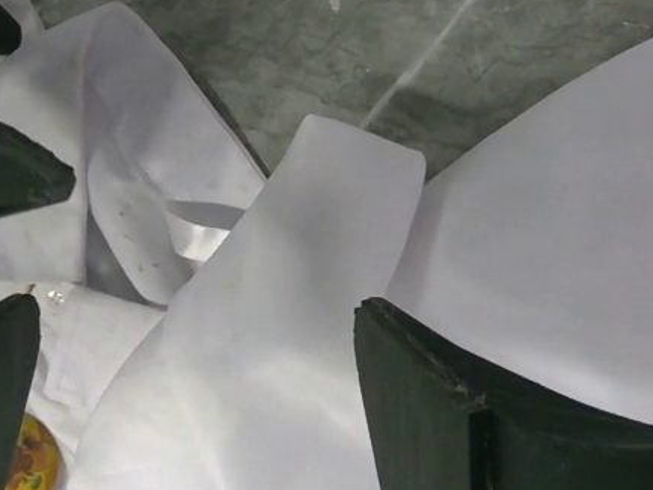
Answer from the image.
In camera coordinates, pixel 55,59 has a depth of 22.5 cm.
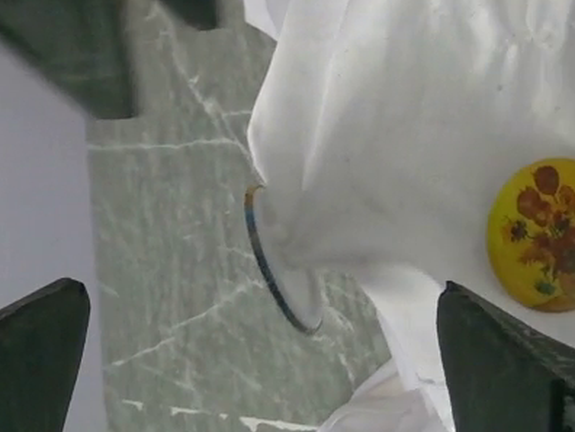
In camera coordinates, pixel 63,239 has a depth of 66.7 cm.
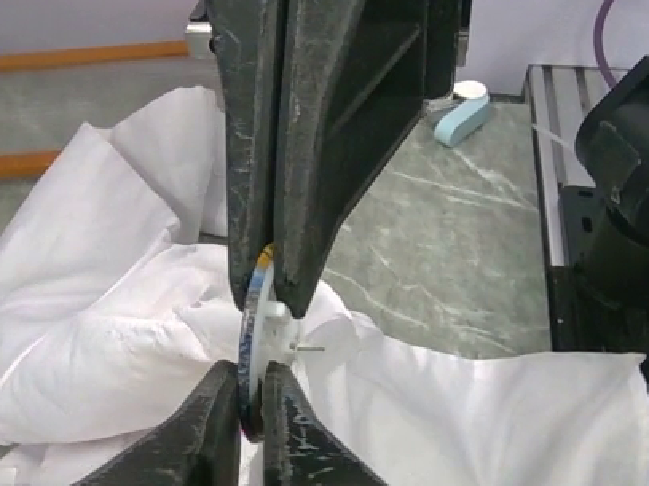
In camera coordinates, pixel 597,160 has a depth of 39.6 cm.
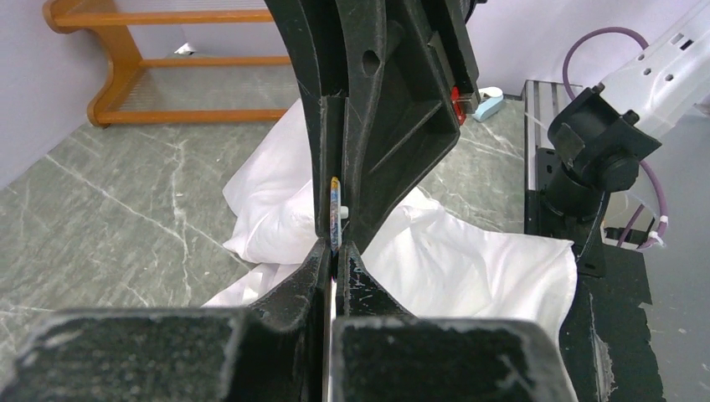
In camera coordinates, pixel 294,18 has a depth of 15.1 cm.
